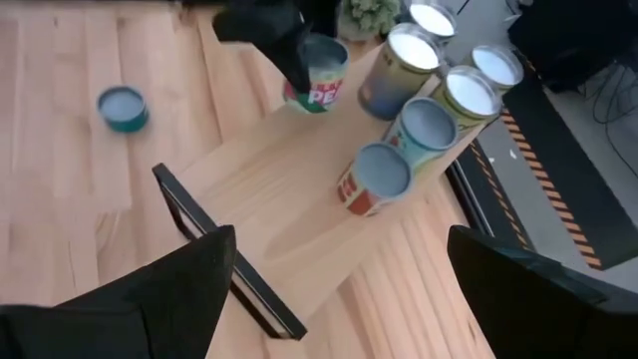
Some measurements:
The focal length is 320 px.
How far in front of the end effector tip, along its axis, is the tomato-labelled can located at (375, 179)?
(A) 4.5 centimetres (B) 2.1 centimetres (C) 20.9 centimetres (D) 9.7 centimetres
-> C
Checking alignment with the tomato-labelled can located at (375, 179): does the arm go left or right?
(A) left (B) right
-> B
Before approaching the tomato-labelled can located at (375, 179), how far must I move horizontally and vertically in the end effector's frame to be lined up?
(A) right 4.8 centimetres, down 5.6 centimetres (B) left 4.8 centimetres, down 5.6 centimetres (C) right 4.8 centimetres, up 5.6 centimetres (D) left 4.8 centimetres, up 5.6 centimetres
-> A
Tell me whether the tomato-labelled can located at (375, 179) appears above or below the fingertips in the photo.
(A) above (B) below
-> A
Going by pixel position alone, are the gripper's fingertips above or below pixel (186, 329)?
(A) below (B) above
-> B
